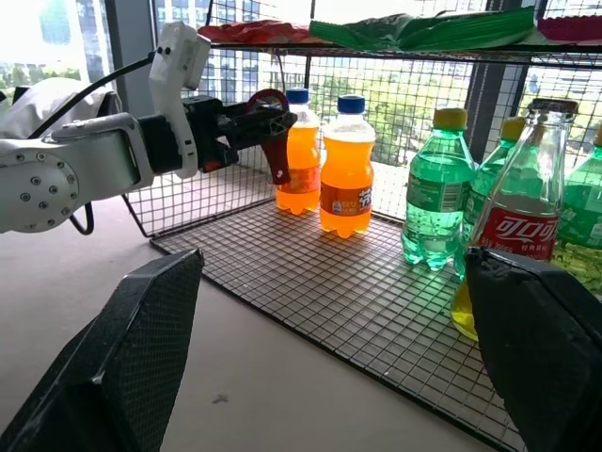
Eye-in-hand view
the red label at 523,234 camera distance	24 cm.
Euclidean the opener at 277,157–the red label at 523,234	22 cm.
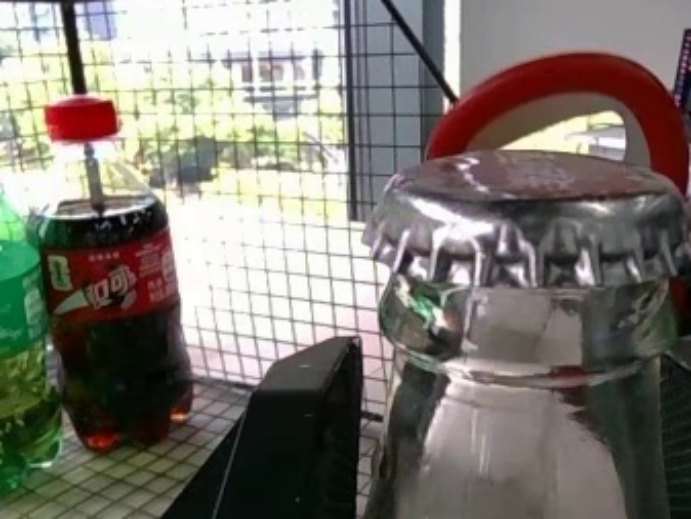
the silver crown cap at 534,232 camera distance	7 cm.
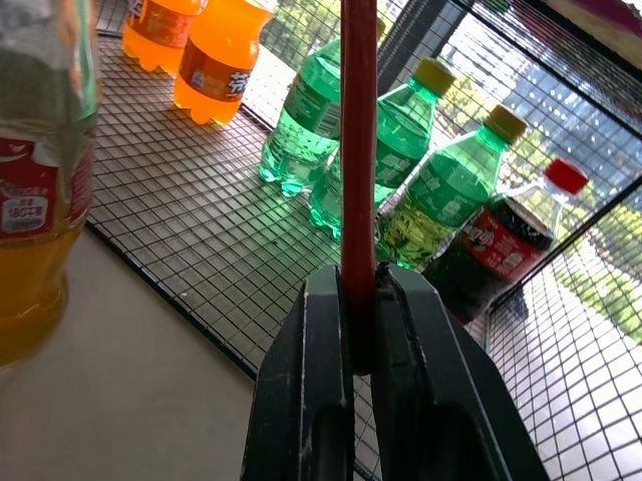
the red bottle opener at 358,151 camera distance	8 cm.
